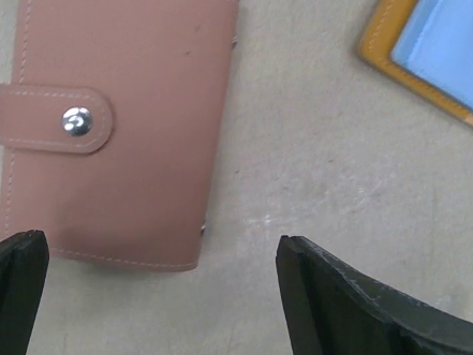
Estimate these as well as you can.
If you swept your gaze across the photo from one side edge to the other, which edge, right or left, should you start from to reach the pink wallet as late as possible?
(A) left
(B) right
(B) right

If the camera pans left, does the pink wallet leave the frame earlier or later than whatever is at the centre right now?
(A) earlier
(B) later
(B) later

